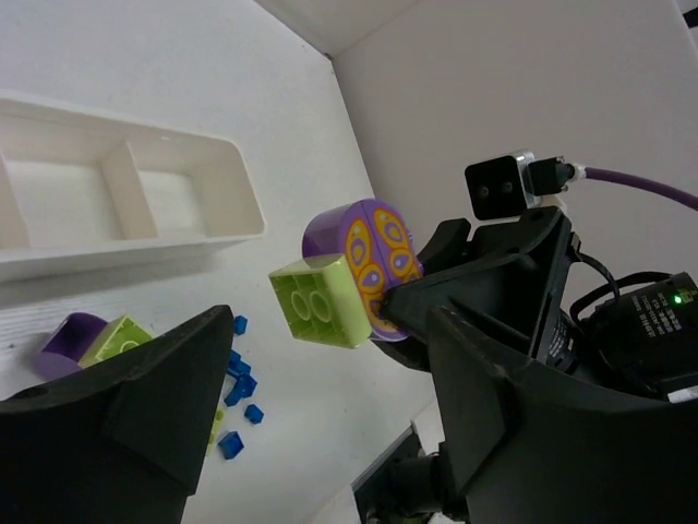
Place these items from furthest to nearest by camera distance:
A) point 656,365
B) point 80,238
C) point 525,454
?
point 80,238, point 656,365, point 525,454

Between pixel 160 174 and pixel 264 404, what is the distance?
23.3 cm

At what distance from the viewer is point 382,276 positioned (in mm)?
185

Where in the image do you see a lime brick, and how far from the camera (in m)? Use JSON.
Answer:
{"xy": [322, 300], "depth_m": 0.170}

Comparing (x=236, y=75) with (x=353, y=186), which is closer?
(x=236, y=75)

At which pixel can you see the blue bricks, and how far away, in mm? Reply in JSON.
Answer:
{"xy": [235, 371], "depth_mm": 378}

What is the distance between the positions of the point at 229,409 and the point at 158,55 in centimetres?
35.9

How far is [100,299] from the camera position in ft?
0.987

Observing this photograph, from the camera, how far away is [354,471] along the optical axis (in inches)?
19.31

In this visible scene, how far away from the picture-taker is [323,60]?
2.726 feet

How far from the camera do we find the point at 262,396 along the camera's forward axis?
0.405 metres

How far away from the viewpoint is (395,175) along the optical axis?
2.792 feet

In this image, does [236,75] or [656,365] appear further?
[236,75]

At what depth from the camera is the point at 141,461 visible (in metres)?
0.084

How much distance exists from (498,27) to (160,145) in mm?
670

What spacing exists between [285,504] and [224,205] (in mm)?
282

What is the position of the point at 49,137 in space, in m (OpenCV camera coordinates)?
(-0.196, -0.085, 0.274)

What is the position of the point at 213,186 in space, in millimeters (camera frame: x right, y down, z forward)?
(-134, -79, 411)

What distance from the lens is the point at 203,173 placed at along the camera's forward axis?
41.0cm
